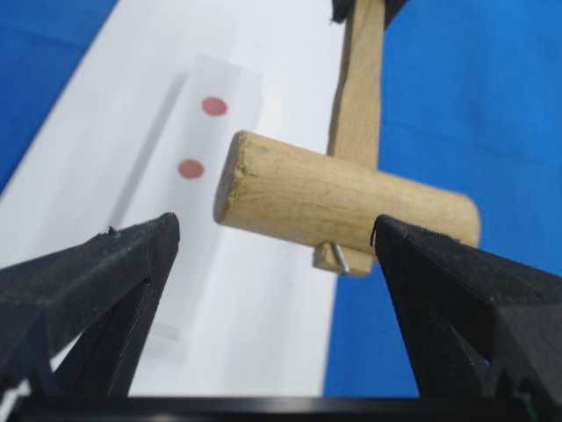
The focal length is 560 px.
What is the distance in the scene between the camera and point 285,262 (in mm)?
369

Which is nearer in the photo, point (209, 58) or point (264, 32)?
point (209, 58)

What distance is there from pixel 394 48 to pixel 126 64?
24.5 cm

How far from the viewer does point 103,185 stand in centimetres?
37.9

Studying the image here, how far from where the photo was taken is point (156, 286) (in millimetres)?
149

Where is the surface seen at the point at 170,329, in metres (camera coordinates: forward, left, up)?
(0.316, 0.057, -0.068)

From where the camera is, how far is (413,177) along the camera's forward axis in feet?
1.429

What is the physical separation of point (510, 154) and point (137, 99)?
1.014ft

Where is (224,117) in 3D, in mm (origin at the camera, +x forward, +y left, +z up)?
(407, 34, 66)

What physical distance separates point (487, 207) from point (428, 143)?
7.1 centimetres

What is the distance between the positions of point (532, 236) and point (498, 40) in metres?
0.234

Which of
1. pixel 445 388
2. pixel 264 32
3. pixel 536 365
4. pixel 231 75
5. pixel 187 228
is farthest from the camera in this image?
pixel 264 32

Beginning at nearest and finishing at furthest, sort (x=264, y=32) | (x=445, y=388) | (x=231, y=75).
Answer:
(x=445, y=388)
(x=231, y=75)
(x=264, y=32)

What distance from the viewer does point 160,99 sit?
431 millimetres

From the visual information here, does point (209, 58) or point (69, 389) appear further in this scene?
point (209, 58)

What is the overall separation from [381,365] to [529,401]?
0.268 metres

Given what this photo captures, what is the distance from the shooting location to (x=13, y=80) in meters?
0.421

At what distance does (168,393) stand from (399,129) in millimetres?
278

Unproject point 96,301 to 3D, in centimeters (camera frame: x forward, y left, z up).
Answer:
(11.0, 3.4, -1.8)

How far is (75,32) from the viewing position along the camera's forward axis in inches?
18.12

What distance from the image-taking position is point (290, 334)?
341mm

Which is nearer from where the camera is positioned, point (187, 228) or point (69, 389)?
point (69, 389)

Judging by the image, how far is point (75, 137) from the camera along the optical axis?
1.303 feet
